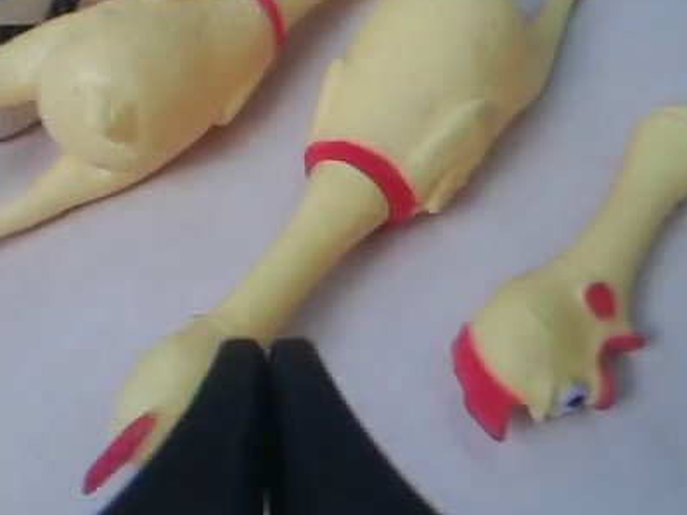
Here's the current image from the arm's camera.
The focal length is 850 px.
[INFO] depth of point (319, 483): 8.3 cm.
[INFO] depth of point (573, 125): 43.0 cm.
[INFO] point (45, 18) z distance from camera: 39.9 cm.
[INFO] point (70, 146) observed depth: 38.9 cm.
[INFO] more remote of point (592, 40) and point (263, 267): Point (592, 40).
